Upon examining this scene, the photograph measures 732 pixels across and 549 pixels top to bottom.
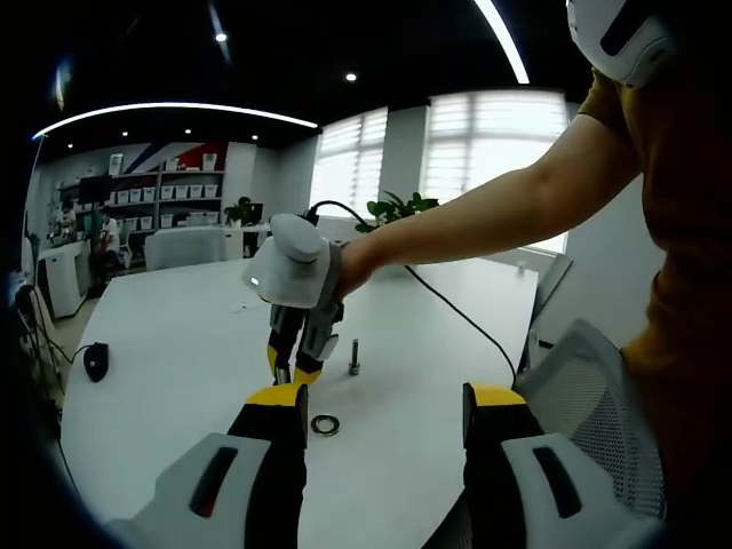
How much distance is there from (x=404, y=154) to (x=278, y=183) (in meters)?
3.367

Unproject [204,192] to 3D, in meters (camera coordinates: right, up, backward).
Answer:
(-3.201, 1.662, -3.450)

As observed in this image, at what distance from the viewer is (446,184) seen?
239.5cm

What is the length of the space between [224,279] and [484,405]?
888 mm

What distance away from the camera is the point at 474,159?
213.8 centimetres

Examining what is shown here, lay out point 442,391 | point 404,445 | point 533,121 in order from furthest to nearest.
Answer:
point 533,121 → point 442,391 → point 404,445

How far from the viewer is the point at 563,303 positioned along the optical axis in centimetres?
165.2

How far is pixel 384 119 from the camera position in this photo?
2865mm

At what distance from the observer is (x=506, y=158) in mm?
1908

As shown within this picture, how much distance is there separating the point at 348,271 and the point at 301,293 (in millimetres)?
61

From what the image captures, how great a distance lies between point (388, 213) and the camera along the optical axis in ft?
3.310

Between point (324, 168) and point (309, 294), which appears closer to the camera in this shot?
point (309, 294)

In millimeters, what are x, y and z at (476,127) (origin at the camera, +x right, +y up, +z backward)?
(1075, 1650, -2039)

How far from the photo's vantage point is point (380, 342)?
479 millimetres

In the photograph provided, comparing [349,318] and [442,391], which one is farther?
[349,318]

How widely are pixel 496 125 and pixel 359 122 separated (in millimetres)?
2162

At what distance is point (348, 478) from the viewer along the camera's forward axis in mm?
183
